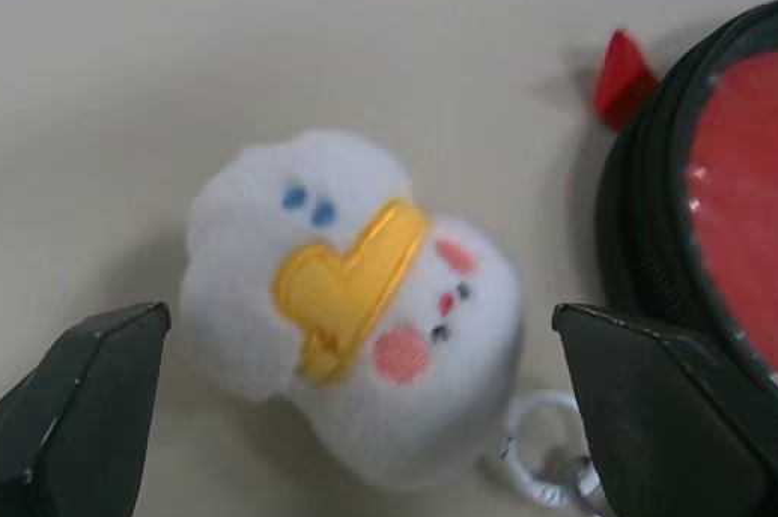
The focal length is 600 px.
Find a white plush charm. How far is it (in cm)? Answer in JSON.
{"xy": [343, 302], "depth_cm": 9.9}
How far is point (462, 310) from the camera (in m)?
0.103
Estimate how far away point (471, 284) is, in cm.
10.6
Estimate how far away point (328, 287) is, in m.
0.100
